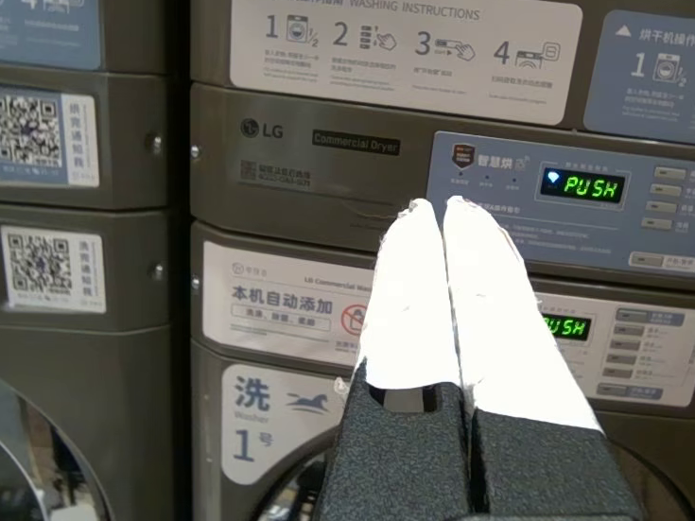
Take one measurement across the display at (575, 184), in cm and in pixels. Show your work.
True size ≈ 7.1 cm
Endpoints: (540, 180), (623, 190)
Size in the image = √((623 - 540)² + (190 - 180)²) = 84 px
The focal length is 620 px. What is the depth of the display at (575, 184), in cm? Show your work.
Distance = focal length × true size / size in the image = 620 × 7.1 / 84 = 52.4 cm
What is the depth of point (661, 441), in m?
0.625
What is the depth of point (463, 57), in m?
0.502
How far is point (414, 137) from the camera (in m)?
0.528
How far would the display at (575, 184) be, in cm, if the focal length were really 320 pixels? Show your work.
Distance = focal length × true size / size in the image = 320 × 7.1 / 84 = 27.0 cm
